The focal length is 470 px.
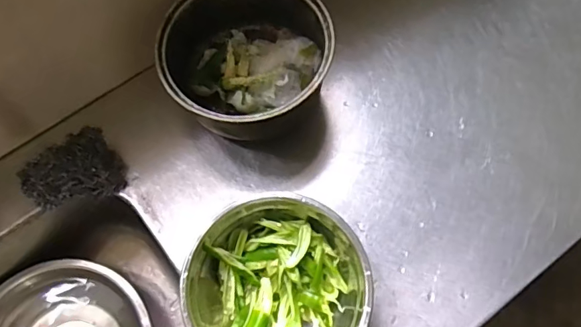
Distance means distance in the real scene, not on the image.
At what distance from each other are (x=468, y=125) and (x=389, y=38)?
171mm

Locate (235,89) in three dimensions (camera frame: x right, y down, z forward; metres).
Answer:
(-0.074, -0.099, 0.629)

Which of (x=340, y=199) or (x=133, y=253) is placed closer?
(x=340, y=199)

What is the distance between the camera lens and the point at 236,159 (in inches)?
24.77

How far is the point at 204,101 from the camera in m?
0.656

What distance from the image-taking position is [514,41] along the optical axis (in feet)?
2.261

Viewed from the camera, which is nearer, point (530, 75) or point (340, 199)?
point (340, 199)

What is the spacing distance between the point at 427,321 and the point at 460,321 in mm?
38

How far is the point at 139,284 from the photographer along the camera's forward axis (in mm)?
723

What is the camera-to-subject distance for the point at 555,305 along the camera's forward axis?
121.4 centimetres

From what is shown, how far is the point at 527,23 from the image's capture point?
0.701 m

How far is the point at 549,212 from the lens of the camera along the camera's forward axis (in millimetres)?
599

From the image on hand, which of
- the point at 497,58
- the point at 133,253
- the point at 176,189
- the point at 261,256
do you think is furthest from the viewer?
the point at 133,253

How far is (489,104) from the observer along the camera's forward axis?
65.0 cm

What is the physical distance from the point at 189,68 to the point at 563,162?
511 mm

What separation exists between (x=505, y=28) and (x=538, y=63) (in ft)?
0.229

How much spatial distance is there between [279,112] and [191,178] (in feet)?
0.544

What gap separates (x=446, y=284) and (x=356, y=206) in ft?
0.444

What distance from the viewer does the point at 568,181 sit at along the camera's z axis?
613mm

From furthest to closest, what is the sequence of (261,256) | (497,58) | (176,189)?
(497,58) → (176,189) → (261,256)

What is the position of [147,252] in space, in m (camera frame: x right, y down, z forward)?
(-0.225, 0.140, 0.742)

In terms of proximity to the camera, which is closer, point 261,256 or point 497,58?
point 261,256

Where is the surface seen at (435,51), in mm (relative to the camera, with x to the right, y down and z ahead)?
(207, -161, 684)
